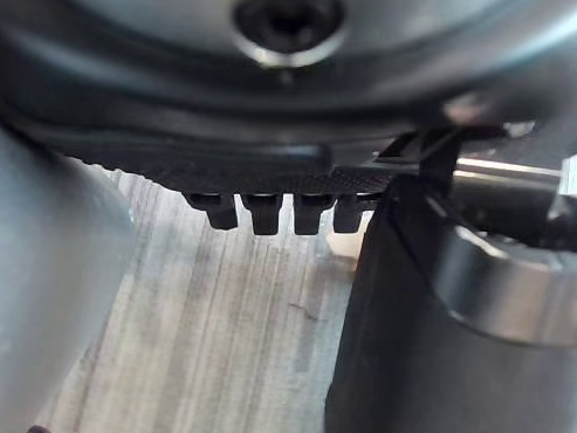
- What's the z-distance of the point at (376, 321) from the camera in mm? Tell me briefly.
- The point at (376, 321) sits 57 millimetres from the camera.
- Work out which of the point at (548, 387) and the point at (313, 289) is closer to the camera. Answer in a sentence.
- Checking the point at (548, 387) against the point at (313, 289), the one with less depth is the point at (548, 387).
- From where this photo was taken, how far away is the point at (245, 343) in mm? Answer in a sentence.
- From the viewpoint of this photo, the point at (245, 343) is 528 millimetres away.
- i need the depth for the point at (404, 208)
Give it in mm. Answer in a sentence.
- The point at (404, 208) lies at roughly 56 millimetres from the camera.
